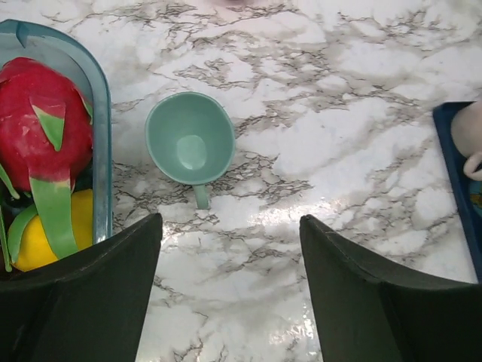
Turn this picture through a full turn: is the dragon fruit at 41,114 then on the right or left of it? left
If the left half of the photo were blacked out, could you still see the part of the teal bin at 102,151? no
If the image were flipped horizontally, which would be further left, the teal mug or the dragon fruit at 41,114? the teal mug
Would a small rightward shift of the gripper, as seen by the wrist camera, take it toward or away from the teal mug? away from
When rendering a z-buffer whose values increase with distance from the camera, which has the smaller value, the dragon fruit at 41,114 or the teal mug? the dragon fruit
